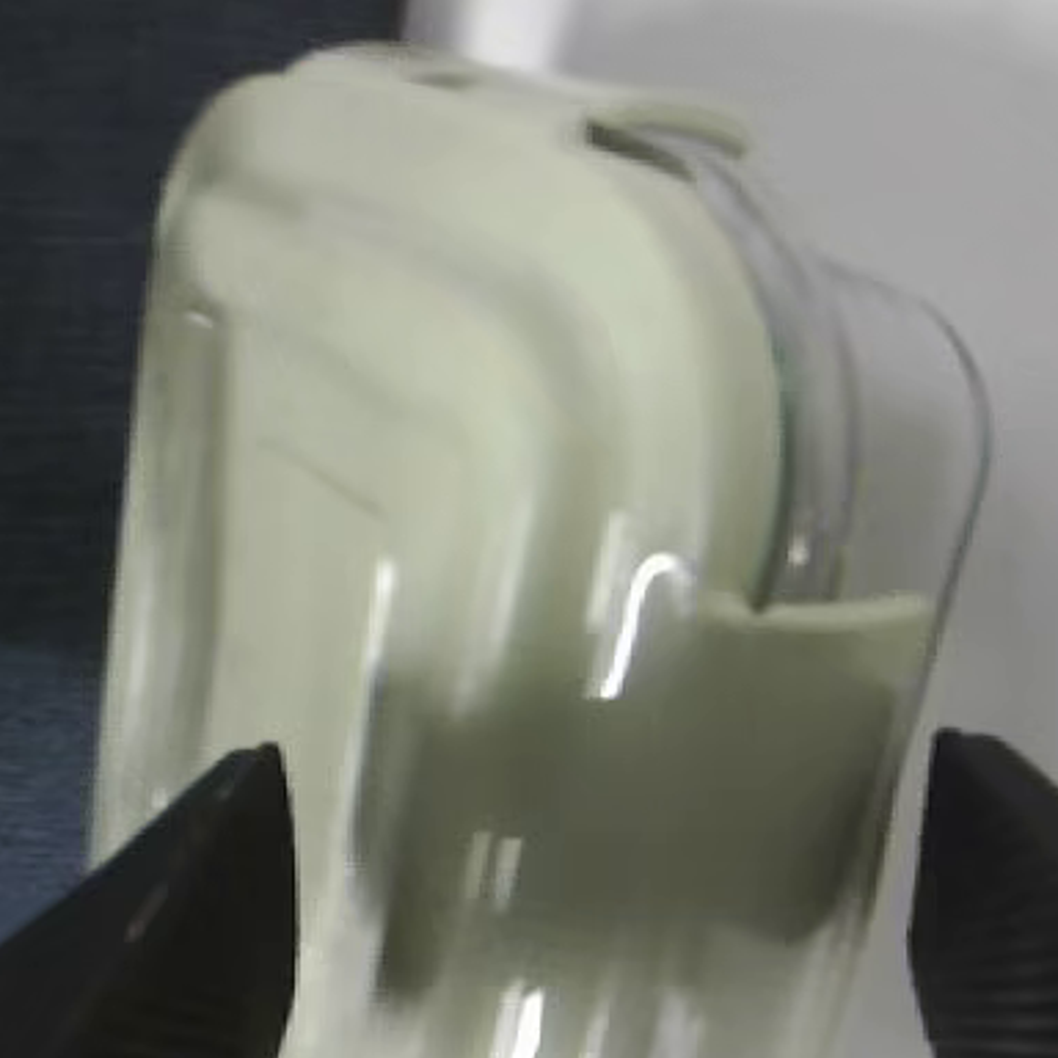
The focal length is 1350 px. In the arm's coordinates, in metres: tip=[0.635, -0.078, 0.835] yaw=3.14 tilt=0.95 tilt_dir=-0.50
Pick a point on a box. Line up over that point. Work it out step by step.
Box: pixel (530, 615)
Where the gripper would land: (602, 823)
Offset right in the image ~ 0.010 m, ignoring height (the point only appears left of the landing spot because of the viewpoint)
Offset up in the image ~ 0.020 m
Image right, in the arm's axes = (cos(yaw), sin(yaw)) = (cos(3.14), sin(3.14)) = (-1.000, 0.002)
Image up, in the arm's axes = (-sin(yaw), cos(yaw)) = (-0.002, -1.000)
Move = offset right * image right + offset up * image up = 0.010 * (-1.000, 0.002) + 0.020 * (-0.002, -1.000) = (-0.010, -0.020) m
New position = tip + move = (0.635, -0.078) + (-0.010, -0.020) = (0.625, -0.098) m
Distance to move = sqrt((-0.010)**2 + (-0.020)**2) = 0.022 m
Lined up before the move (within 0.02 m)? 0.022 >= 0.02, so no
